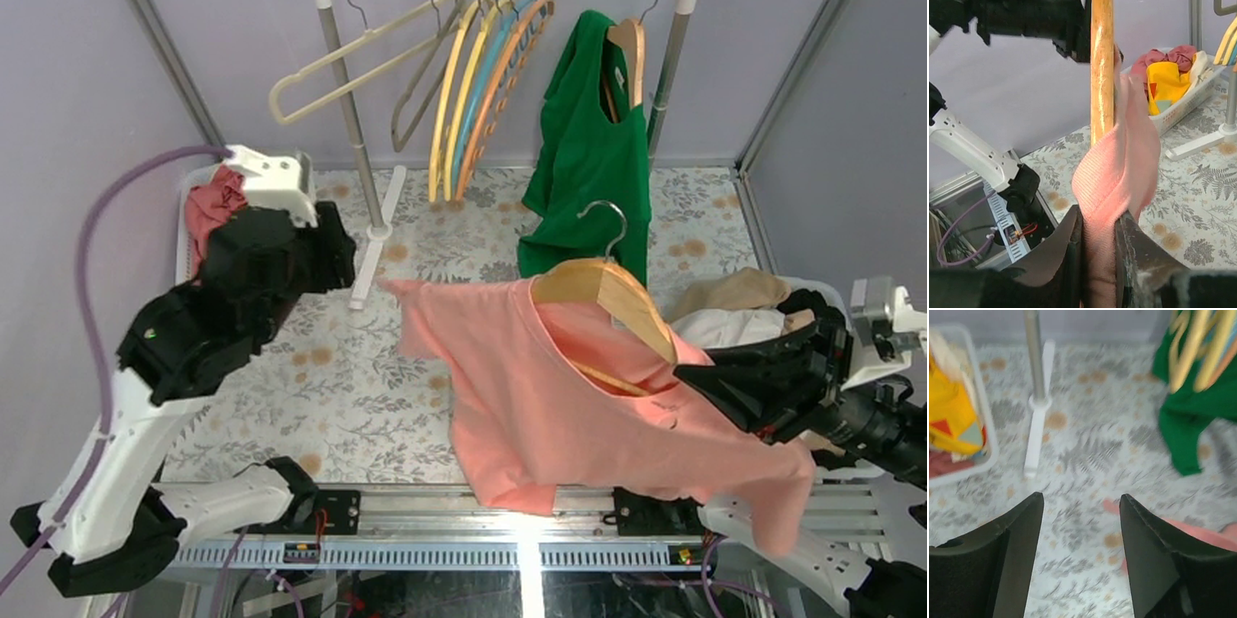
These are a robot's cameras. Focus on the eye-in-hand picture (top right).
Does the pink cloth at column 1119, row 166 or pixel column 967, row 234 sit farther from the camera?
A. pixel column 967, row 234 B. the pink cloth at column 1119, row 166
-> A
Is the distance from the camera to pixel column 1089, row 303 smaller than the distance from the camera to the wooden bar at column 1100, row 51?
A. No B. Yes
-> B
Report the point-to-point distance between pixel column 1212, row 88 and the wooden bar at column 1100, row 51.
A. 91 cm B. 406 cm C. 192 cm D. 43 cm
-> A
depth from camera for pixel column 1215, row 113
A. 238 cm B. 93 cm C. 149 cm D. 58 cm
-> B
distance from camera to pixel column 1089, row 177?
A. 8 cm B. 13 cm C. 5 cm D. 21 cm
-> B
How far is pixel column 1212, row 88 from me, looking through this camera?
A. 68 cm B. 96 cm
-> B
